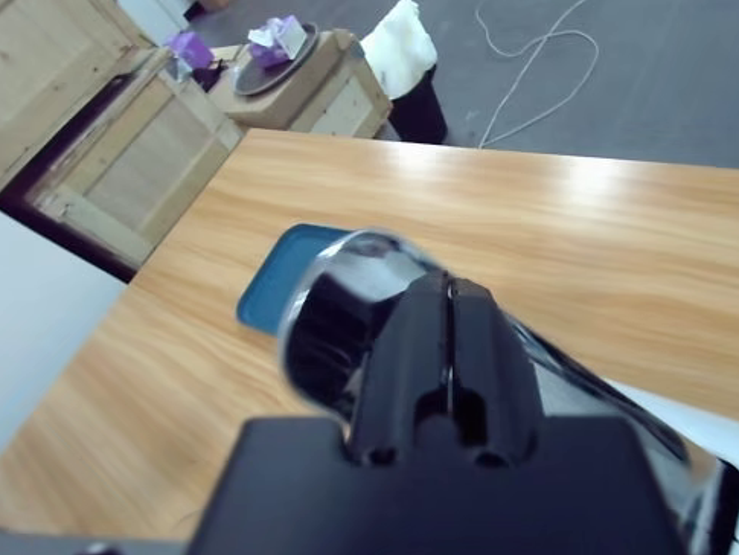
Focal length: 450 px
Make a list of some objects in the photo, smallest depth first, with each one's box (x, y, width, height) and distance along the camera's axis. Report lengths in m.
- blue plastic tray: [236, 224, 114, 110], 0.603 m
- wooden crate: [24, 49, 218, 219], 0.944 m
- purple tissue pack: [248, 15, 58, 54], 1.144 m
- round gray tray: [233, 23, 85, 73], 1.194 m
- cardboard box: [210, 30, 182, 107], 1.238 m
- wooden crate: [290, 55, 102, 82], 1.302 m
- black trash bin: [389, 66, 59, 79], 1.666 m

